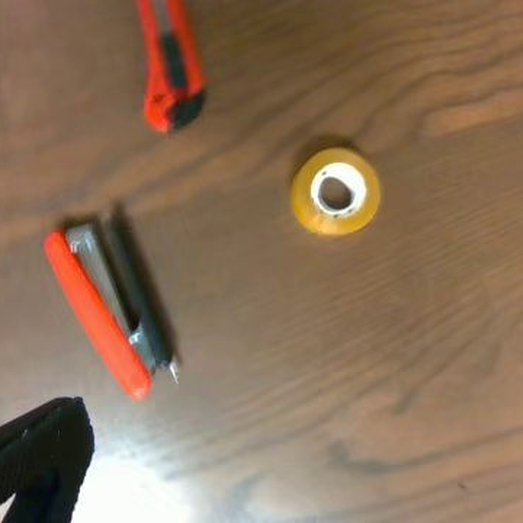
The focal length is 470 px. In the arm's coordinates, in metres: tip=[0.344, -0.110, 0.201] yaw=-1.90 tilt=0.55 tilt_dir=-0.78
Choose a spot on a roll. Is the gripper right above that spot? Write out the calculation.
Roll: pixel (336, 182)
Where the gripper would land: (229, 334)
Offset right in the image ≈ 0.069 m
Offset up in the image ≈ 0.101 m
Image right, in the arm's axes = (cos(yaw), sin(yaw)) = (cos(-1.90), sin(-1.90)) = (-0.323, -0.946)
Image up, in the arm's axes = (-sin(yaw), cos(yaw)) = (0.946, -0.323)
Move = offset right × image right + offset up × image up = 0.069 × (-0.323, -0.946) + 0.101 × (0.946, -0.323) = (0.073, -0.098) m
New position = tip + move = (0.344, -0.110) + (0.073, -0.098) = (0.417, -0.208) m
Length of the move = √(0.073² + (-0.098)²) = 0.122 m
Lined up (within 0.02 m)? 0.122 ≥ 0.02, so no
